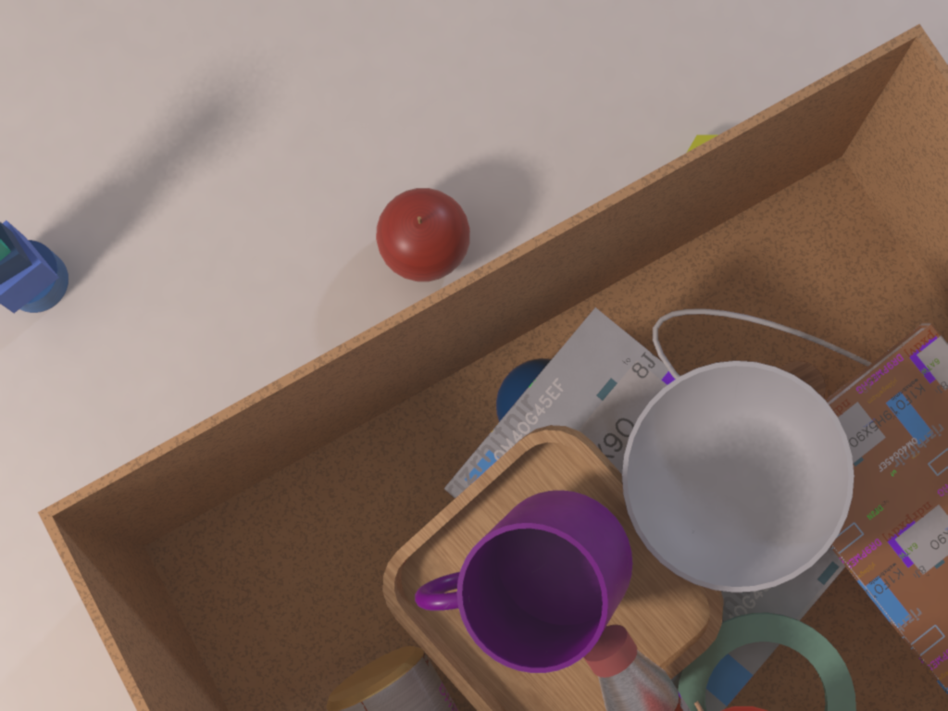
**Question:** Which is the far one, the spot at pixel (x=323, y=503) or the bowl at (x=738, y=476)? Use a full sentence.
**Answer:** Out of the spot at pixel (x=323, y=503) and the bowl at (x=738, y=476), the one further from the camera is the spot at pixel (x=323, y=503).

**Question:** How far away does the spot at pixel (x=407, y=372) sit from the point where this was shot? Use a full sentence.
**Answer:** From the look of it, the spot at pixel (x=407, y=372) is 102 cm from the camera.

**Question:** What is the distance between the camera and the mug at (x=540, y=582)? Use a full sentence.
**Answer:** Relative to the camera, the mug at (x=540, y=582) sits at a depth of 93 cm.

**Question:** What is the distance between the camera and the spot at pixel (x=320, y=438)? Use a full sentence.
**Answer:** From the look of it, the spot at pixel (x=320, y=438) is 106 cm from the camera.

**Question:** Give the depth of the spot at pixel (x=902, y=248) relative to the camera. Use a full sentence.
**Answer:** In this image, the depth of the spot at pixel (x=902, y=248) is roughly 111 cm.

